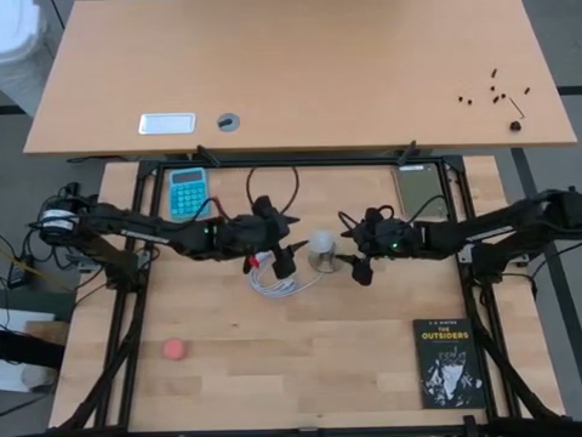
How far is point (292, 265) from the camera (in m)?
0.825
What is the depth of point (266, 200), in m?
0.869
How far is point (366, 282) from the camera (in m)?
0.905
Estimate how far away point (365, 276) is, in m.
0.894
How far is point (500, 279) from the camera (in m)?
0.933
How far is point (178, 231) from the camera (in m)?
0.749
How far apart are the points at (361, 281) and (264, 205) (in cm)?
28.5
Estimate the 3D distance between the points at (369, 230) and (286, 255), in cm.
20.0
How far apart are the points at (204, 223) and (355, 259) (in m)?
0.368
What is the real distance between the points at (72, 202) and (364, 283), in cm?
63.3
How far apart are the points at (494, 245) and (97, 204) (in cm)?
83.5
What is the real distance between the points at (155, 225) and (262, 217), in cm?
21.1
